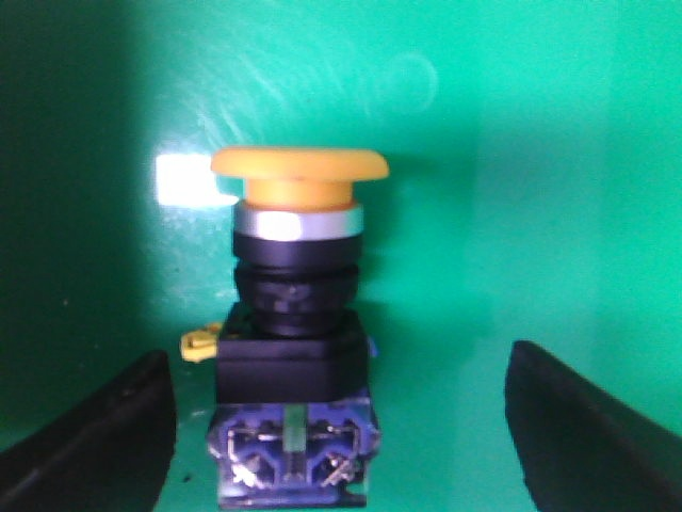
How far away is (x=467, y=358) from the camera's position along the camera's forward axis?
148 mm

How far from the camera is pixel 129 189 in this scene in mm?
135

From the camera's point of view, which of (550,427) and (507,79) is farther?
(507,79)

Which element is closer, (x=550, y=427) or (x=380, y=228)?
(x=550, y=427)

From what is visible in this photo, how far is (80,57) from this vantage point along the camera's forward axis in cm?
13.1

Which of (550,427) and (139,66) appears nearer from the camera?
(550,427)

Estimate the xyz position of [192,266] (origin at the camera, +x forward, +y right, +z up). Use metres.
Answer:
(0.138, -0.038, -0.006)

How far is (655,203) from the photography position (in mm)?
148

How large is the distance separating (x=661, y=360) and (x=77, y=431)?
0.153 m

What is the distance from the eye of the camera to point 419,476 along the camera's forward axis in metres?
0.151

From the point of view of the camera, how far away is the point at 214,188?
137mm

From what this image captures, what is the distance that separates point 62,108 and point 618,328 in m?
0.161

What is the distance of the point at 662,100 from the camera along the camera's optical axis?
0.145m

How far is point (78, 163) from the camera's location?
0.133 metres

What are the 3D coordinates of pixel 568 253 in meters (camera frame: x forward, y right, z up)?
(0.148, 0.065, -0.003)

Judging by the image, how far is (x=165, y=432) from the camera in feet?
0.356

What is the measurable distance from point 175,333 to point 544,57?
123 mm

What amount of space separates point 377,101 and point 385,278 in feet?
0.155

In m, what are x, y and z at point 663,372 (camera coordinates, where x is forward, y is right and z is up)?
(0.154, 0.095, -0.038)

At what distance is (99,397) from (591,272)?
0.420 feet
